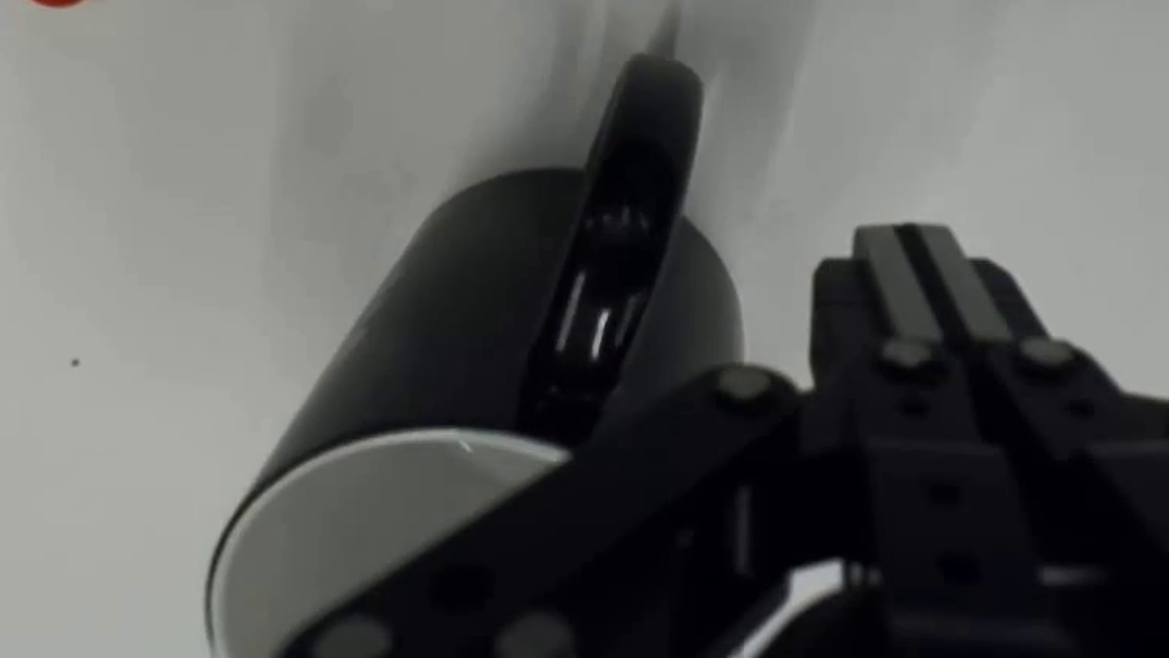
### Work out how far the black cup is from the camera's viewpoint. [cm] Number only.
17

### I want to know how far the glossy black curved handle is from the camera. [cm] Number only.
17

